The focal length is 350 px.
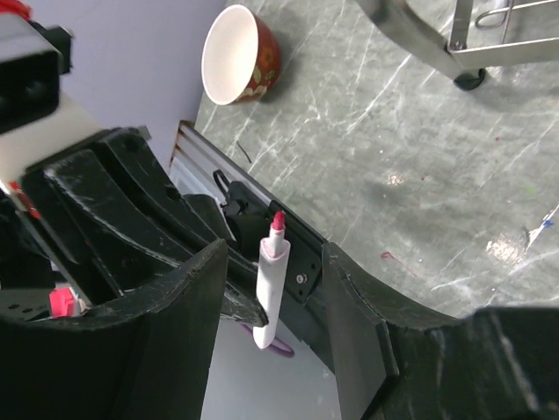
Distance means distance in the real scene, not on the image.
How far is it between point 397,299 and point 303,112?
36.2cm

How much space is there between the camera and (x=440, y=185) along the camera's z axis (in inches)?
11.89

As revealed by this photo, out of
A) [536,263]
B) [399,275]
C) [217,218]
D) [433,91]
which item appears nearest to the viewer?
[536,263]

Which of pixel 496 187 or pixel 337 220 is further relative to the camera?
pixel 337 220

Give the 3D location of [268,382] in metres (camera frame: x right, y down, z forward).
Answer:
(-0.015, 0.241, 0.481)

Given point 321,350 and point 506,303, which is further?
point 321,350

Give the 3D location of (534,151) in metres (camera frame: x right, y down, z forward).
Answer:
(0.190, -0.044, 0.251)

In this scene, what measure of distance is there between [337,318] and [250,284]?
79mm

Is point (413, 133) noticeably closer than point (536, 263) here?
No

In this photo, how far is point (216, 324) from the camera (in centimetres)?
13.0

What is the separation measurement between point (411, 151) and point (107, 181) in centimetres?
26.1

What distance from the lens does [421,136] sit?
1.027 ft

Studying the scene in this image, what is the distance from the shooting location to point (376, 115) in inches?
13.59

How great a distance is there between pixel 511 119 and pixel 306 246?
24.0 cm

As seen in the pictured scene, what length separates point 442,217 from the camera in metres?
0.303

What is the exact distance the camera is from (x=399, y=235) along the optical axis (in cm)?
33.4

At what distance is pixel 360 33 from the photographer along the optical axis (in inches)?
13.95

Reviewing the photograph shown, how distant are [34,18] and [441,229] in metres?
0.534

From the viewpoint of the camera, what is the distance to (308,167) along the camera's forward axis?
1.366 ft

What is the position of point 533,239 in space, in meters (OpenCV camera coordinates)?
(0.191, 0.022, 0.254)

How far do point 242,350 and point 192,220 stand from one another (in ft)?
1.302

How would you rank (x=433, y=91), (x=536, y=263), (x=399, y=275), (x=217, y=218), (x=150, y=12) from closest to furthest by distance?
(x=536, y=263) → (x=433, y=91) → (x=399, y=275) → (x=217, y=218) → (x=150, y=12)

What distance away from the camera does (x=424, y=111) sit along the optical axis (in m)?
0.309
